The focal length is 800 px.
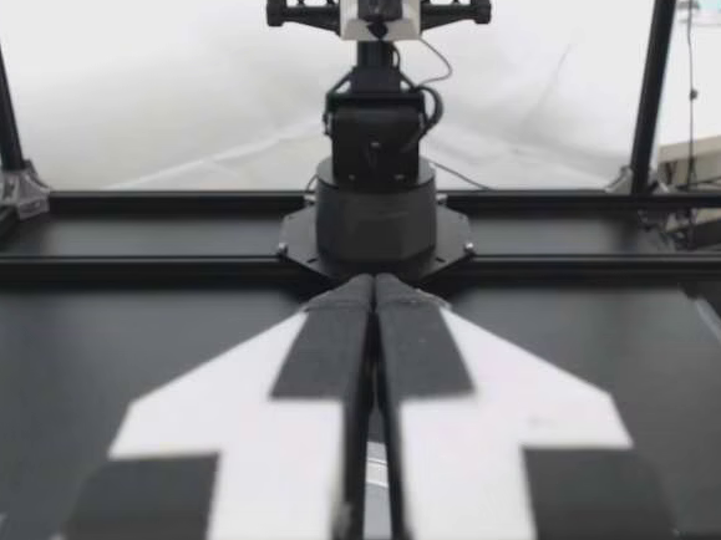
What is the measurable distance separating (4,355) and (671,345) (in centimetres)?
57.5

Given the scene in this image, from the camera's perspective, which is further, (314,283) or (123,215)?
(123,215)

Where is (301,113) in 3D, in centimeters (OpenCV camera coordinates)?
(-8.3, -22.3, 113.2)

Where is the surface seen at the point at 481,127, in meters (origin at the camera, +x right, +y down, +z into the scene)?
(0.159, -0.188, 1.040)

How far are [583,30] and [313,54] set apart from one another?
37.0 centimetres

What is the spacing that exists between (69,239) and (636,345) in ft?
1.984

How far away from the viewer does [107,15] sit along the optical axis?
0.974 m

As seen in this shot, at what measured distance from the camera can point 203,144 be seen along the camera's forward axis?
1.103 m

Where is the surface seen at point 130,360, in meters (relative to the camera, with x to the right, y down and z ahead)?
(-0.195, 0.077, 0.681)

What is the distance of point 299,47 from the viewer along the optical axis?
3.569 feet

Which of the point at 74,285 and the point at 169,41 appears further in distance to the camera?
the point at 169,41

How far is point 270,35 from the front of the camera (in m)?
1.067

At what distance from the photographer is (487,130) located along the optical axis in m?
1.037

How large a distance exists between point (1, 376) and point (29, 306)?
11.4 cm

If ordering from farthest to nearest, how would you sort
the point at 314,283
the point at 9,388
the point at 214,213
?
the point at 214,213
the point at 314,283
the point at 9,388

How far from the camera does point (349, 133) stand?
70.2 centimetres

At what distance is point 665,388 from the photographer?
62.9cm

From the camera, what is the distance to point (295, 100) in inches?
44.30

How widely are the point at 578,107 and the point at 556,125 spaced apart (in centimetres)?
3.7

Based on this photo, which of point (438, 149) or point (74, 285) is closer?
point (74, 285)

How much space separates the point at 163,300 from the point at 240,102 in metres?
0.421

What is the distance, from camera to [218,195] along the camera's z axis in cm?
94.8

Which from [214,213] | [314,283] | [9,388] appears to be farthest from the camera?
[214,213]
